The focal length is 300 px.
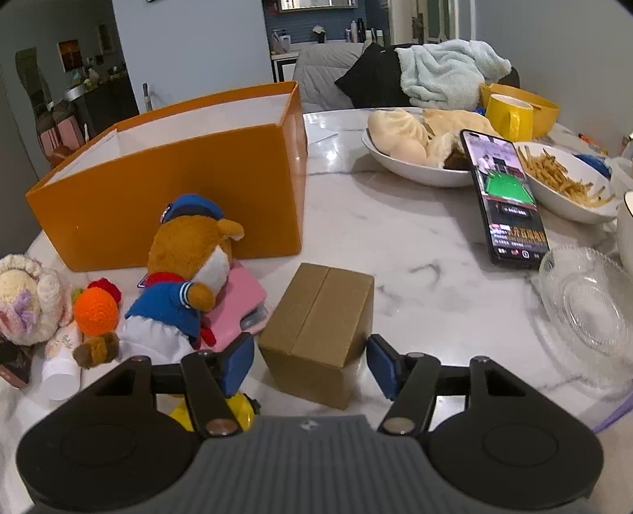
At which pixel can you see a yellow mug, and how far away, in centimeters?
(509, 114), 34.7 centimeters

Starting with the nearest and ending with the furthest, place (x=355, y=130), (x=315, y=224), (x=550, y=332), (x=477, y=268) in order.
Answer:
(x=550, y=332), (x=477, y=268), (x=315, y=224), (x=355, y=130)

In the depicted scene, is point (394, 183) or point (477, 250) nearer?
point (477, 250)

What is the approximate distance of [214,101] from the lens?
37.4 centimetres

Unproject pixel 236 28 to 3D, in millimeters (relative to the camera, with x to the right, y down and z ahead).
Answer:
(-421, -1216, 1221)

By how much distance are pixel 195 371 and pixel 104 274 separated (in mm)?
269

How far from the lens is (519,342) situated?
0.168 metres

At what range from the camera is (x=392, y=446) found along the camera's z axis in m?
0.049

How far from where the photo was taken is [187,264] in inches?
6.91

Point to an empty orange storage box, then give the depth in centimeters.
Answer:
[172, 194], 22.3 centimeters

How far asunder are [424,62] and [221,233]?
725mm

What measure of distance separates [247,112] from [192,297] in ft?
1.049

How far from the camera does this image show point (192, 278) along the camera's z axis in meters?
0.176

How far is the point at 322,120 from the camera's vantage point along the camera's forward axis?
539 mm

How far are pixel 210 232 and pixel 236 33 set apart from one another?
1.610 m

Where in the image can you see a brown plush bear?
(187,270)

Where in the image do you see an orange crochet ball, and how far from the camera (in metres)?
(95, 311), 0.193 metres

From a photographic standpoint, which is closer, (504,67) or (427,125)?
(427,125)

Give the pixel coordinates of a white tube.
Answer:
(61, 371)

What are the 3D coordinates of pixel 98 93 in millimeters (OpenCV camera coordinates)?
(-1874, -1452, 1821)

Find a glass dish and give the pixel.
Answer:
(589,302)

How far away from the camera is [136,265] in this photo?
0.267m

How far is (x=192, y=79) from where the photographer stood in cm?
137.3
